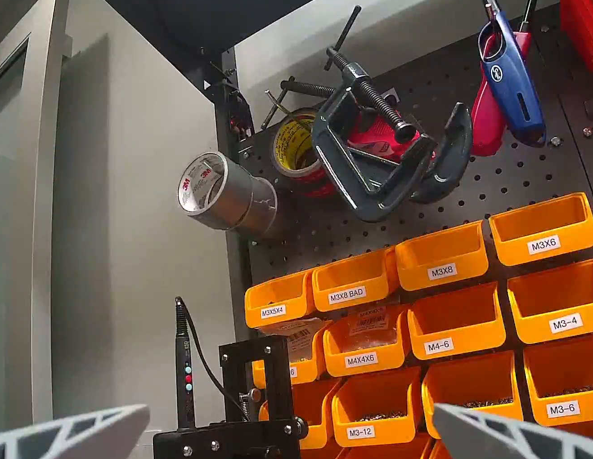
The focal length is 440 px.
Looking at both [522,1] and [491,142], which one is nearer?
[491,142]

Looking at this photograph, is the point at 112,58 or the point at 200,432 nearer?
the point at 200,432

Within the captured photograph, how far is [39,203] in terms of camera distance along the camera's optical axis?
3.247 ft

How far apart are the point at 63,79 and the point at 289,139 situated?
3.709ft

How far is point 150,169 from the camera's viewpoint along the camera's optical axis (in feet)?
3.377

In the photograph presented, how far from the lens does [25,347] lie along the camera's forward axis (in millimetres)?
871

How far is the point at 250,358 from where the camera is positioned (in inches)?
18.67

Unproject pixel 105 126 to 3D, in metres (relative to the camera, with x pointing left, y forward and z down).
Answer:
(0.514, 1.176, -0.286)

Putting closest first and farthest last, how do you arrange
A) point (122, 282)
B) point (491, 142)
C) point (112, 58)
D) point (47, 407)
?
point (491, 142)
point (47, 407)
point (122, 282)
point (112, 58)

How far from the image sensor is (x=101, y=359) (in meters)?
0.964

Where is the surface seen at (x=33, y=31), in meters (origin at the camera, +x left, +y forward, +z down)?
(0.788, 1.261, -0.616)

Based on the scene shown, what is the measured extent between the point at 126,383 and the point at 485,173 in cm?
81.8

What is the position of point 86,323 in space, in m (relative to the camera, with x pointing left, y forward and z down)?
(0.517, 1.023, 0.221)

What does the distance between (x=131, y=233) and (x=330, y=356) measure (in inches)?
27.38

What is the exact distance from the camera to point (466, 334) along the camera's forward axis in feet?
1.347

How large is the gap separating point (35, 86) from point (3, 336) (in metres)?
0.659

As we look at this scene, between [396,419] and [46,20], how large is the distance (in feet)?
4.657

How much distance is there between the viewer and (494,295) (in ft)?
1.487

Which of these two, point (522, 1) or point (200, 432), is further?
point (522, 1)

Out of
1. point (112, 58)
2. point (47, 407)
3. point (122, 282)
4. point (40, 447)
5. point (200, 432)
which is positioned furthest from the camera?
point (112, 58)

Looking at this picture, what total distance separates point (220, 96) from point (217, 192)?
0.297 meters

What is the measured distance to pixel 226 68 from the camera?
820 mm

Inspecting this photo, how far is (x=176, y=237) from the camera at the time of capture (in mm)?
930
